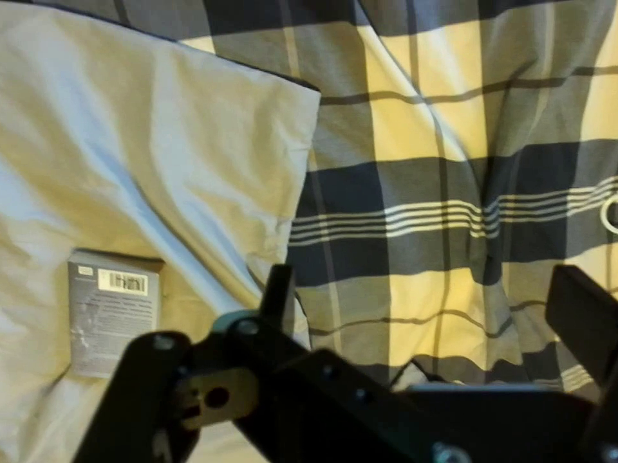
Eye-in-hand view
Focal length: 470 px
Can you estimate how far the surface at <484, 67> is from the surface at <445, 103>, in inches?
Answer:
~2.2 inches.
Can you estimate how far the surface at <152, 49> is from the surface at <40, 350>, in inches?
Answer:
~16.9 inches.
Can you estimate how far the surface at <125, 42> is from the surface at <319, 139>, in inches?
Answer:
~8.7 inches.
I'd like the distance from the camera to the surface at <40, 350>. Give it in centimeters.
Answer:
~64.9 centimeters.
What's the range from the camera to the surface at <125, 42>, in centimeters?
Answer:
~48.8 centimeters.
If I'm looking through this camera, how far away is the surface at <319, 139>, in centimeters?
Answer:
~53.3 centimeters.
